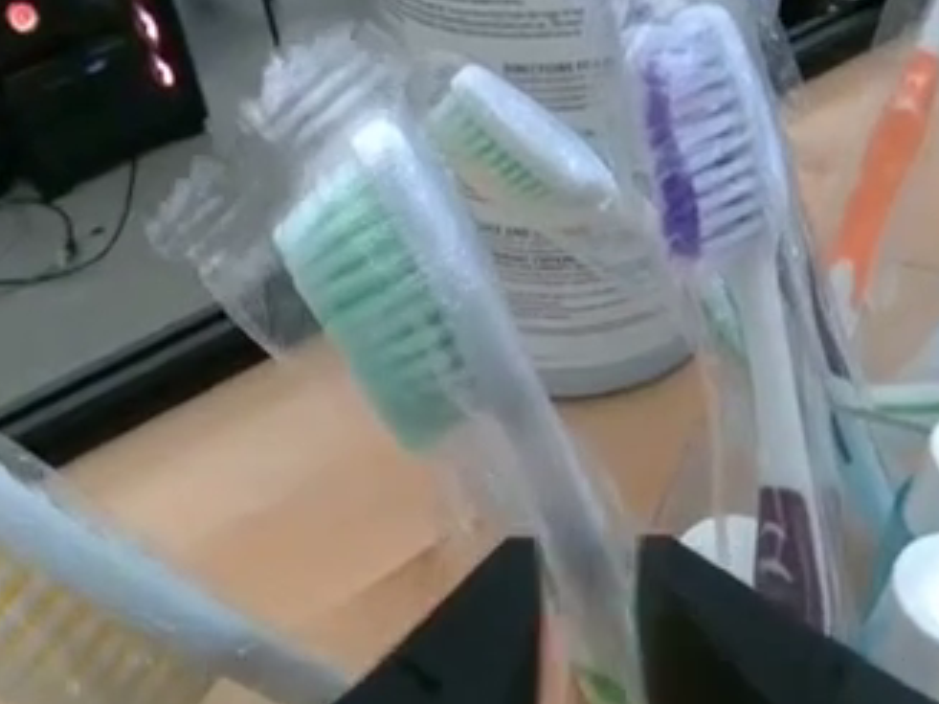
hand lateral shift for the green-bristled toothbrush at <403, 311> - Left by 2 centimetres.
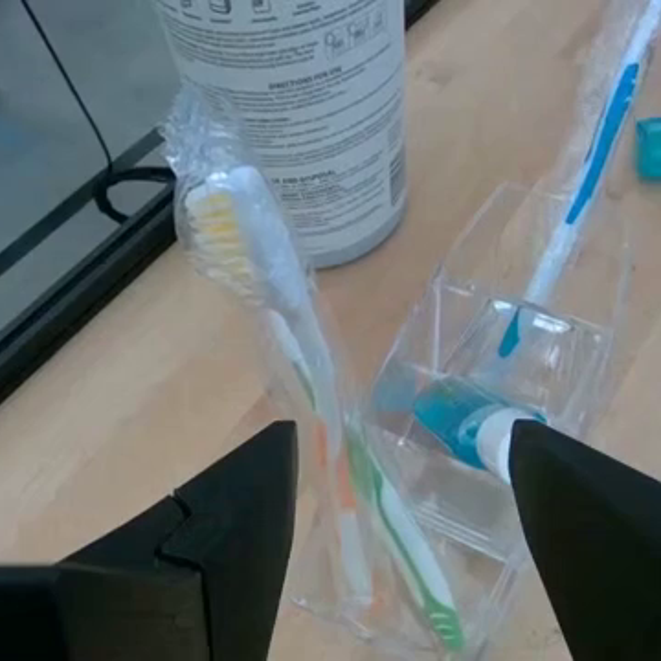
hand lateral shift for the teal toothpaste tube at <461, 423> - Right by 4 centimetres.
